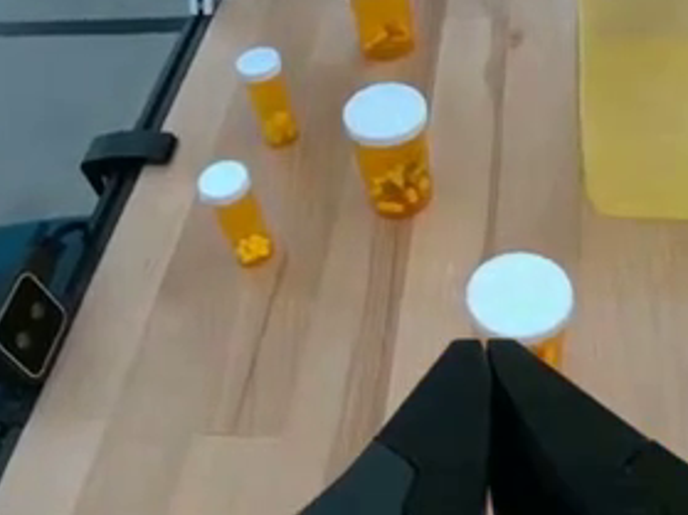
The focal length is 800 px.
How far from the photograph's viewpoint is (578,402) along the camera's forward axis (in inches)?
3.28

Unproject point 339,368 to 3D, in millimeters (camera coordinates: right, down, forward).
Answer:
(-2, 56, 408)

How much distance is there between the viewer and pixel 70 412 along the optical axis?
42.2 centimetres

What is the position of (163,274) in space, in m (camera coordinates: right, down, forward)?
(-0.102, 0.010, 0.469)

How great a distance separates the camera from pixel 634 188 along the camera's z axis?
0.411 metres

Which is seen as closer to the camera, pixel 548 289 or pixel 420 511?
pixel 420 511

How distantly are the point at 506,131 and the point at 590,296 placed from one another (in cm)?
13.3

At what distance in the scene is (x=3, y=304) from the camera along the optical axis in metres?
0.404

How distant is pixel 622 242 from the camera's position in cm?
42.2

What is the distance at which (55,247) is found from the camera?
462 millimetres

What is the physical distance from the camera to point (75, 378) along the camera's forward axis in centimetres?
43.4

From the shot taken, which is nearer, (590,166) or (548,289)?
(548,289)

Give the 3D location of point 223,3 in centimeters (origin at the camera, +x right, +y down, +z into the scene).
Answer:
(-9.5, -20.3, 63.9)

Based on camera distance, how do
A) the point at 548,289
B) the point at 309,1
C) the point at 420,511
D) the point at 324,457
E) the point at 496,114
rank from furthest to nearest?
the point at 309,1 → the point at 496,114 → the point at 324,457 → the point at 548,289 → the point at 420,511

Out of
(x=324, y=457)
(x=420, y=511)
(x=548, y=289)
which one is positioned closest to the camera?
(x=420, y=511)

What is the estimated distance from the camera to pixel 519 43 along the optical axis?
0.543 metres

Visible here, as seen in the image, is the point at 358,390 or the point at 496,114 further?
the point at 496,114

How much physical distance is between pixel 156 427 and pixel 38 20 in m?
2.141

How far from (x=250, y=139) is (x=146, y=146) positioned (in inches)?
2.65

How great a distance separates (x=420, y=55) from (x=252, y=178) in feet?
0.496

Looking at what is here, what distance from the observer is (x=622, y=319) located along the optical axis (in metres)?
0.394

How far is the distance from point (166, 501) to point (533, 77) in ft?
1.117

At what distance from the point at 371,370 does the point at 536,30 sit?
11.34 inches
